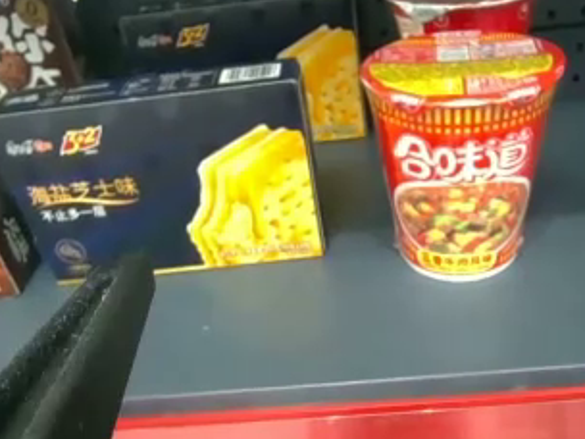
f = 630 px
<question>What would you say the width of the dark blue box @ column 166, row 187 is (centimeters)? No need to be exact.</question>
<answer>10 cm</answer>
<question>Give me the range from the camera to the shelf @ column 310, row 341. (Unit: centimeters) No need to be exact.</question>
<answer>30 cm</answer>
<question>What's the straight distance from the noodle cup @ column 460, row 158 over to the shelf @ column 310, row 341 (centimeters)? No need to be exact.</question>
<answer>11 cm</answer>
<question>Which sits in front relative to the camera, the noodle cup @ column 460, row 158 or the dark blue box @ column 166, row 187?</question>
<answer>the noodle cup</answer>
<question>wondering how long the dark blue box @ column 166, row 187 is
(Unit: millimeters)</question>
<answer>157 mm</answer>
